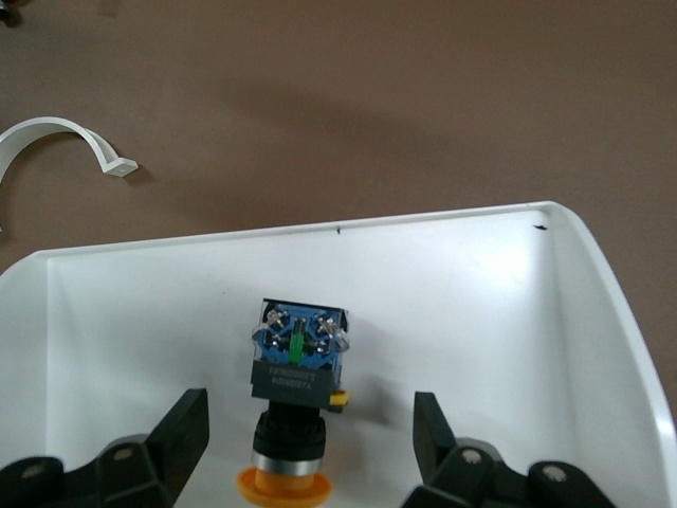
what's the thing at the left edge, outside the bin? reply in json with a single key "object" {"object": "curved white plastic piece"}
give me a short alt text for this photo robot gripper reaching into a white bin with an electrical part inside.
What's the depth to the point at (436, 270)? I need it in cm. The camera is 18.6 centimetres from the point at (436, 270).
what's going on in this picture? a black two-fingered gripper is positioned over a white bin holding a push-button switch with an orange cap, on a brown surface.
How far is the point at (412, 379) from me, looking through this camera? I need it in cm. 18.6 centimetres from the camera.
